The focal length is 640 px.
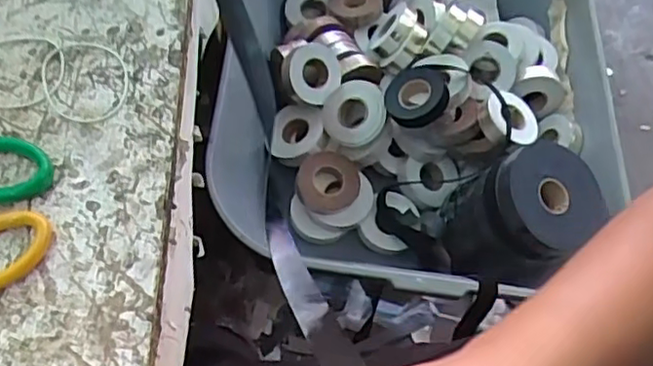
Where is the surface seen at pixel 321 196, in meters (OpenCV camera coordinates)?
(-0.007, 0.017, 0.839)

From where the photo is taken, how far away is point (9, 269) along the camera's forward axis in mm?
386

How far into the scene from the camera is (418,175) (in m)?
0.910

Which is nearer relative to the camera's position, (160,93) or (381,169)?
(160,93)

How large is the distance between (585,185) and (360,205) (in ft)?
0.922

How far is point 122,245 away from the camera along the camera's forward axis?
0.403 meters

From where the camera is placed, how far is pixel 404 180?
90.2 cm

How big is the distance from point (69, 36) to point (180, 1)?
0.092 meters

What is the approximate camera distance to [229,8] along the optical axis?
0.612 metres

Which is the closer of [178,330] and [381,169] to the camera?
[178,330]

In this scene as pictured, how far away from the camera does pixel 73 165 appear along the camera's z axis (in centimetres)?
43.5

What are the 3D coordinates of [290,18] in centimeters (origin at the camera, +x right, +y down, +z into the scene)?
(-5.7, -26.2, 101.8)

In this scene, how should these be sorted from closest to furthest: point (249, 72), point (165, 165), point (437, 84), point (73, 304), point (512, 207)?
point (73, 304) → point (165, 165) → point (249, 72) → point (512, 207) → point (437, 84)

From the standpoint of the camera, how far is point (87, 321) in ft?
1.238

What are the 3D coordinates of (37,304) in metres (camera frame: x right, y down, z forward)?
(-0.173, 0.073, 0.382)

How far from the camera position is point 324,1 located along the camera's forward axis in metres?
1.045

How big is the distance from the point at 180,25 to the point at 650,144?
3.861ft

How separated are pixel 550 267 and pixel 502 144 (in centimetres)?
17.4

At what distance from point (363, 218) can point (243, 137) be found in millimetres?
192

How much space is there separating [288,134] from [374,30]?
0.798ft

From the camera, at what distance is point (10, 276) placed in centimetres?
38.6

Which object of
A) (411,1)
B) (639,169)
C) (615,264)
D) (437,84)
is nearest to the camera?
(615,264)

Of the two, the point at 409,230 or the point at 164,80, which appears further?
the point at 409,230
